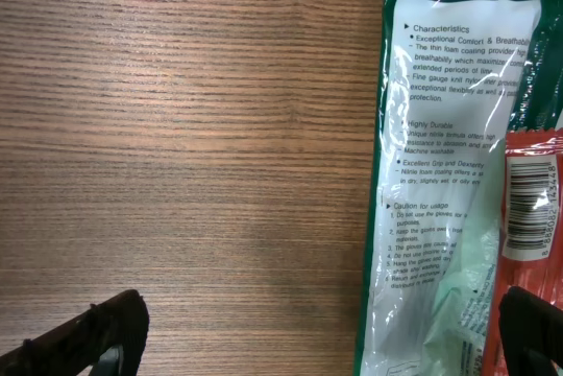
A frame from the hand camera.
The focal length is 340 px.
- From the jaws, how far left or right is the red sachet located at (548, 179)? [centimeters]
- Right: 6.6 cm.
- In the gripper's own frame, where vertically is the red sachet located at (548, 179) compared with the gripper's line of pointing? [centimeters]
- Up: 3.2 cm.
